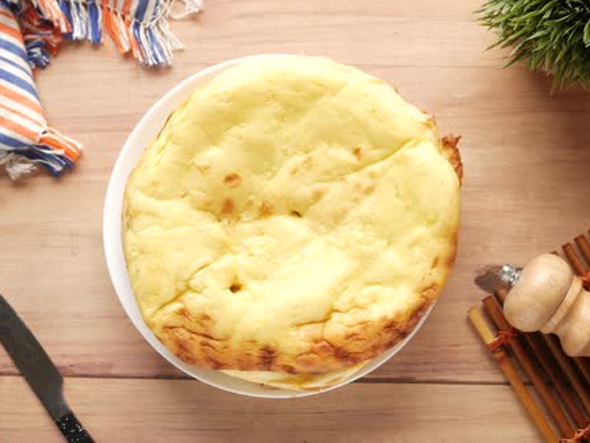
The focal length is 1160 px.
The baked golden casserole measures 20 cm across.
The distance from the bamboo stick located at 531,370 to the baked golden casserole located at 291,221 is 20 cm.
